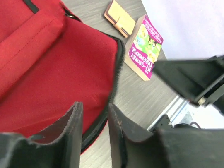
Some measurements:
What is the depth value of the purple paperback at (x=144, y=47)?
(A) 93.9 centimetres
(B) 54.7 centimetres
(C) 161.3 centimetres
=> (B) 54.7 centimetres
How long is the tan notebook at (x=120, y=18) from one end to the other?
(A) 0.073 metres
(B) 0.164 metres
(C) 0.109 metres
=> (C) 0.109 metres
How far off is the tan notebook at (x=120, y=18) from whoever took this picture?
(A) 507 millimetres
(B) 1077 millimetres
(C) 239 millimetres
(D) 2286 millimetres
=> (A) 507 millimetres
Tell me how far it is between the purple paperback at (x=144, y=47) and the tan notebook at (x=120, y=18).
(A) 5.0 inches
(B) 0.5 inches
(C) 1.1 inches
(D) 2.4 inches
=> (A) 5.0 inches
